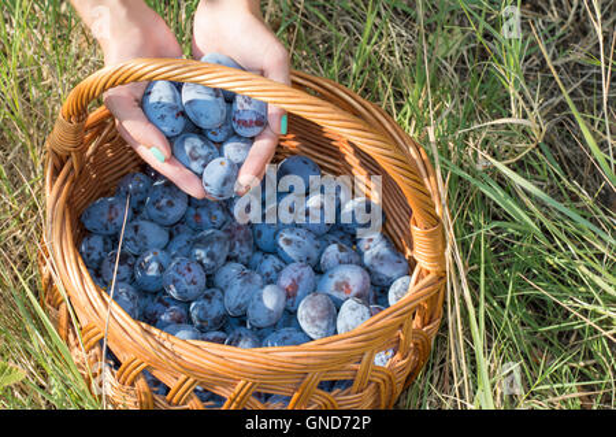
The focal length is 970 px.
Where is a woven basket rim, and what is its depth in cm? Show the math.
Location: (290, 103)
Endpoints: (47, 180), (441, 229)
Span in pixels = √((441 - 47)² + (229 - 180)²) = 397 px
Real span ≈ 30.2 cm
Depth = focal length · real span / span in pixels = 970 · 30.2 / 397 = 73.8 cm
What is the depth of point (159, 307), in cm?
85.5
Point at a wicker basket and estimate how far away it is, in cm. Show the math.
Location: (232, 366)
Endpoints: (45, 226), (442, 278)
Span in pixels = √((442 - 45)² + (278 - 226)²) = 400 px
Real span ≈ 31.6 cm
Depth = focal length · real span / span in pixels = 970 · 31.6 / 400 = 76.6 cm
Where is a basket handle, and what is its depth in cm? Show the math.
Location: (263, 92)
Endpoints: (82, 81), (425, 182)
Span in pixels = √((425 - 82)² + (182 - 81)²) = 358 px
Real span ≈ 26.7 cm
Depth = focal length · real span / span in pixels = 970 · 26.7 / 358 = 72.3 cm
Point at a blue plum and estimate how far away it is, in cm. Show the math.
Location: (164, 107)
Endpoints: (154, 81), (175, 134)
Span in pixels = √((175 - 154)² + (134 - 81)²) = 57 px
Real span ≈ 4.9 cm
Depth = focal length · real span / span in pixels = 970 · 4.9 / 57 = 83.4 cm
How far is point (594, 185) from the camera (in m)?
1.010
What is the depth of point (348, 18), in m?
1.102
